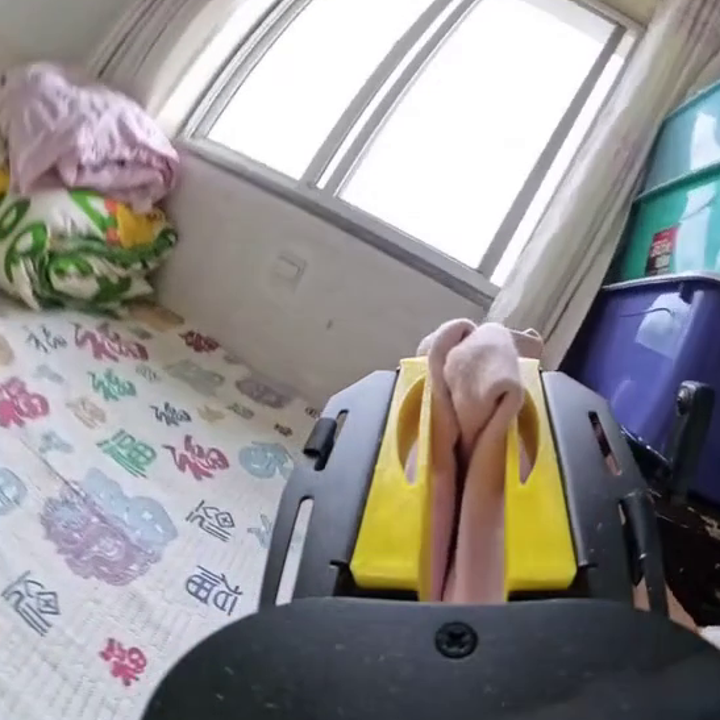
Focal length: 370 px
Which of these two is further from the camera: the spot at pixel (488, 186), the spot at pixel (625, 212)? The spot at pixel (488, 186), by depth.
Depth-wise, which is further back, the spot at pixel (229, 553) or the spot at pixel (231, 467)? The spot at pixel (231, 467) is the farther one.
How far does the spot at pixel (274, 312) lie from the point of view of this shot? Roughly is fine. About 168 centimetres.
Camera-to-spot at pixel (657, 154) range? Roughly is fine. The spot at pixel (657, 154) sits about 108 centimetres away.
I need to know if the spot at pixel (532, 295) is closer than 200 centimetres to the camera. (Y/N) Y.
